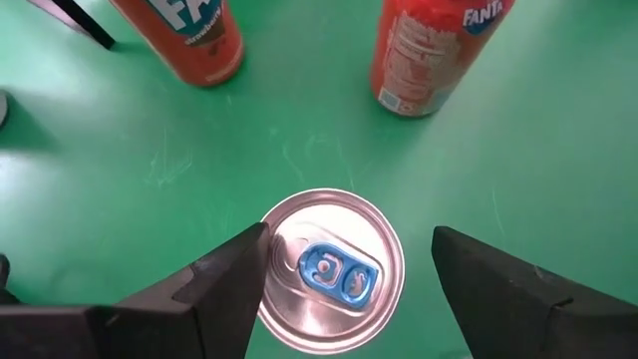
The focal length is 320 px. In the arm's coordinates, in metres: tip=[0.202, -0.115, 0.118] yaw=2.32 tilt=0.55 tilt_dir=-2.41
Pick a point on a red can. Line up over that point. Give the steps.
Red can: pixel (189, 30)
Spot straight below the gripper: (350, 239)
Offset right in the picture ≈ -0.095 m
Offset up in the picture ≈ 0.134 m
Picture right, in the arm's axes = (cos(yaw), sin(yaw)) = (cos(2.32), sin(2.32)) = (-0.681, 0.732)
Picture up, in the arm's axes = (-sin(yaw), cos(yaw)) = (-0.732, -0.681)
Move = offset right × picture right + offset up × picture up = -0.095 × (-0.681, 0.732) + 0.134 × (-0.732, -0.681) = (-0.033, -0.161) m
Target = tip + move = (0.202, -0.115) + (-0.033, -0.161) = (0.169, -0.276) m
Length of the move = √((-0.033)² + (-0.161)²) = 0.164 m
Lined up to begin with (within 0.02 m)? 0.164 ≥ 0.02, so no
